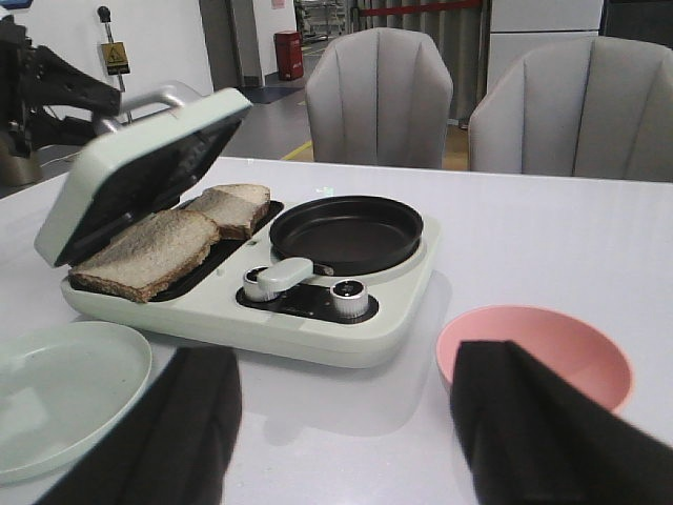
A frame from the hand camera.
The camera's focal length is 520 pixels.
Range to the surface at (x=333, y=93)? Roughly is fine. 177 centimeters.
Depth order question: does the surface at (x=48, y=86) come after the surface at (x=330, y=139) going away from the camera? No.
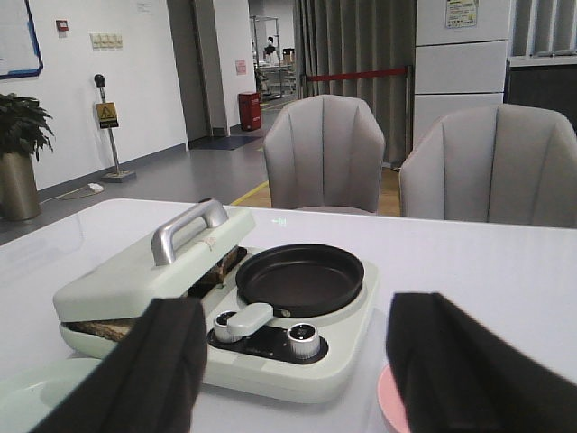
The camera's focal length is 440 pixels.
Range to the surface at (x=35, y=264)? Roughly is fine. 83 centimeters.
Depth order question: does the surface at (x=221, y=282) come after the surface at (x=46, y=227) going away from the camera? No.
